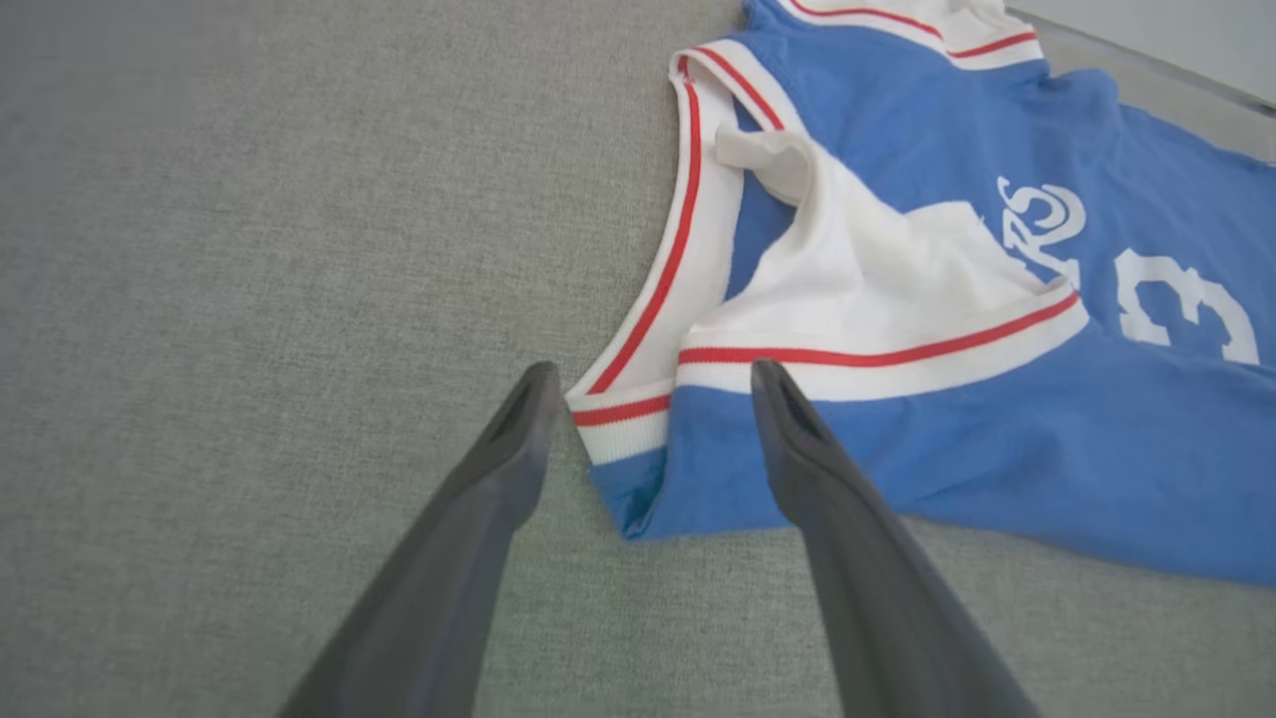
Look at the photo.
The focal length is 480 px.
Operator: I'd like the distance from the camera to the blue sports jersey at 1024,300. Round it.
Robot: Roughly 16 cm.
